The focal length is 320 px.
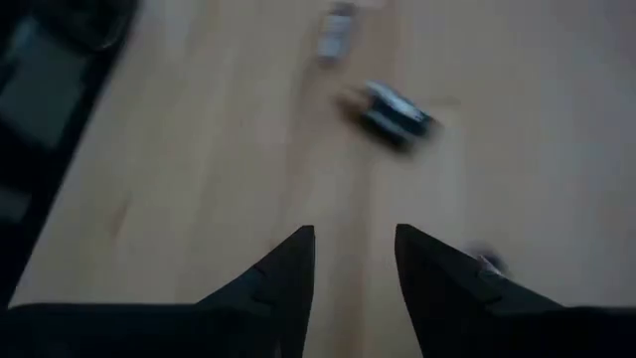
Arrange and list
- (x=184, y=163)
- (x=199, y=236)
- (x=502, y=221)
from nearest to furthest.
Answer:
(x=502, y=221) → (x=199, y=236) → (x=184, y=163)

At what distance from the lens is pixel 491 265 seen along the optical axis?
0.442 feet

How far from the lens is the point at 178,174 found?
7.40 inches

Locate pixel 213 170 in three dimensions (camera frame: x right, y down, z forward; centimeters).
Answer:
(-6.1, -0.6, 18.4)

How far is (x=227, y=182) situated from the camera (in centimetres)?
17.9

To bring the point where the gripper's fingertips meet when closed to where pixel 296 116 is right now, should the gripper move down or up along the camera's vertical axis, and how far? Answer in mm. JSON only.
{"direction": "up", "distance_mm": 56}

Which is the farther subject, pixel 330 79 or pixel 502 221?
pixel 330 79

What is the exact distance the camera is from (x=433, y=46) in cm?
18.6

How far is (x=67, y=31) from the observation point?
0.213 m

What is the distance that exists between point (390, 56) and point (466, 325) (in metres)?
0.164

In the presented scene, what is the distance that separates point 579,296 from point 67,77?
331 mm

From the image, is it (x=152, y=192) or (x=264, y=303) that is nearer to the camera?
(x=264, y=303)

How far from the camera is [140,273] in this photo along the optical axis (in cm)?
16.8

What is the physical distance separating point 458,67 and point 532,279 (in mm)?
114

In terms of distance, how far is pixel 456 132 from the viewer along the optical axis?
163 mm

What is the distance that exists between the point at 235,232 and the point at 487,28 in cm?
18.1

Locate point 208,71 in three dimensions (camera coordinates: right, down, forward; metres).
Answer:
(-0.076, -0.074, 0.216)

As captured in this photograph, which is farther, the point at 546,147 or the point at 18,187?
the point at 18,187

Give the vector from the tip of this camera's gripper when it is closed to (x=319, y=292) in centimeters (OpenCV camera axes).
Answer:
(-1.1, 3.2, 3.7)

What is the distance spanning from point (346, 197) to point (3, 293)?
0.199 meters

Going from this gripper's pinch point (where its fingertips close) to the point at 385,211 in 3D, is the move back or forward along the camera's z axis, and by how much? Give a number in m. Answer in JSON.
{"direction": "forward", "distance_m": 0.045}

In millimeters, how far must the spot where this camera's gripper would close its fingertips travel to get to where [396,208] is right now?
52

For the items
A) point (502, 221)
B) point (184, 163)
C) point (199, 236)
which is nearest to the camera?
point (502, 221)

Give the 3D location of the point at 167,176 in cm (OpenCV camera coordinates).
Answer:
(-9.0, -0.3, 18.9)

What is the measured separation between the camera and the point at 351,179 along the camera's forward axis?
16.4 cm

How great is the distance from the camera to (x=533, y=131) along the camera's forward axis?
15.5cm
